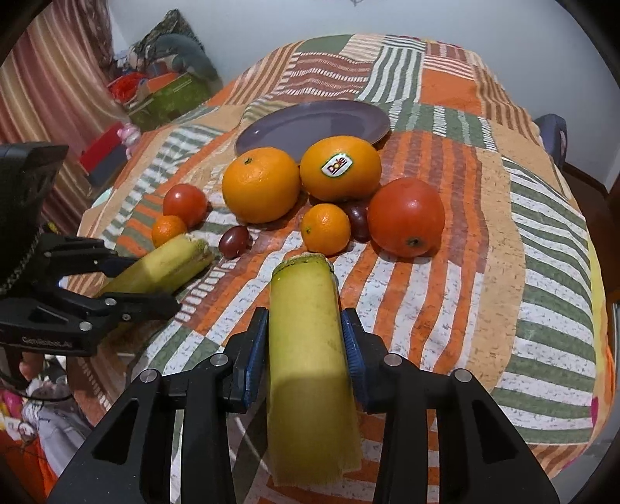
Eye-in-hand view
Relative to the camera, the point at (154, 217) is deeper than the point at (140, 249) by 3.5 centimeters.
Relative to the camera, the point at (467, 245) is deeper than the point at (316, 435) by 7.3 centimeters.
Relative to the camera, the point at (170, 182) is deeper than the point at (102, 252) by 15.3 centimeters.
Measured from the camera, the point at (482, 173) is 17.3 centimeters away.
Straight-line distance, the point at (102, 252) to the point at (482, 173): 34.4 centimeters.
